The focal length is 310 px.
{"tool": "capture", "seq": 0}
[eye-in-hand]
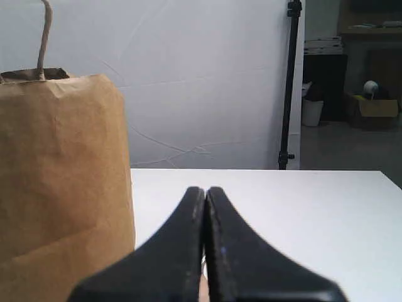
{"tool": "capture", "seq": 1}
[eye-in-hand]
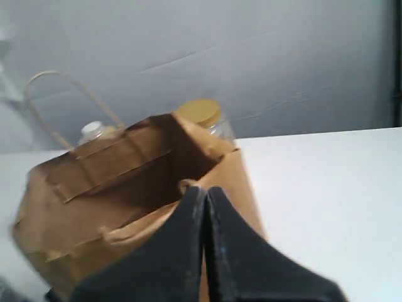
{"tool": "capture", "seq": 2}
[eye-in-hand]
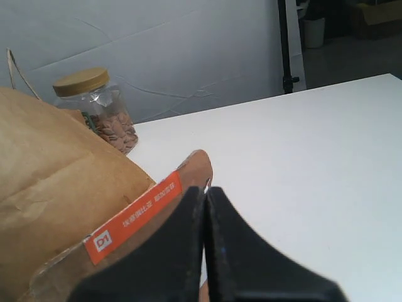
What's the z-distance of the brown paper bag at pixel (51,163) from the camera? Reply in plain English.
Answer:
The brown paper bag at pixel (51,163) sits about 29.4 centimeters away.
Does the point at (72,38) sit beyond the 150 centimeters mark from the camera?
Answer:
no
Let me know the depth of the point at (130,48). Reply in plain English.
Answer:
Somewhere near 91.0 centimeters.
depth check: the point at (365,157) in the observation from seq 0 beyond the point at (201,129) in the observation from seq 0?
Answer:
yes
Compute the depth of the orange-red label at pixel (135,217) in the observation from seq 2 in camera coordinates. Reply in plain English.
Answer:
Close to 18.3 centimeters.
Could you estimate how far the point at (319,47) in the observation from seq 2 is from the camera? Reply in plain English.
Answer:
Roughly 342.9 centimeters from the viewpoint.
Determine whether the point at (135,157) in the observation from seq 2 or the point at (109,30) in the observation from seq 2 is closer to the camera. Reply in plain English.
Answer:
The point at (135,157) in the observation from seq 2, by the look of it.
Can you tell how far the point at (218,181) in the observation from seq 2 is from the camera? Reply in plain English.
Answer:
Roughly 46.9 centimeters.
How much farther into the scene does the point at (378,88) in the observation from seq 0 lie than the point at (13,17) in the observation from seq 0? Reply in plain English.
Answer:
About 270.4 centimeters further away.
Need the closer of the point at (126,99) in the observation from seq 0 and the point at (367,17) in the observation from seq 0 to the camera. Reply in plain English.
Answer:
The point at (126,99) in the observation from seq 0 is closer.
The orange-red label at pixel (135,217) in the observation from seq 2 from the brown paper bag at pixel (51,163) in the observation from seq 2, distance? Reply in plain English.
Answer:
15.2 centimeters or so.
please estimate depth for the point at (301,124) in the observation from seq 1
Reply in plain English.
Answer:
The point at (301,124) in the observation from seq 1 sits about 100.4 centimeters away.
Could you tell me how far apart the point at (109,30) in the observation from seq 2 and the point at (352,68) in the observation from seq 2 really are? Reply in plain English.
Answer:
246.0 centimeters or so.
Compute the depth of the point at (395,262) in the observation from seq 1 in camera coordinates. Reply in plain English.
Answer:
The point at (395,262) in the observation from seq 1 sits about 42.9 centimeters away.
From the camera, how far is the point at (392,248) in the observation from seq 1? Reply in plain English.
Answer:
Looks like 44.5 centimeters.
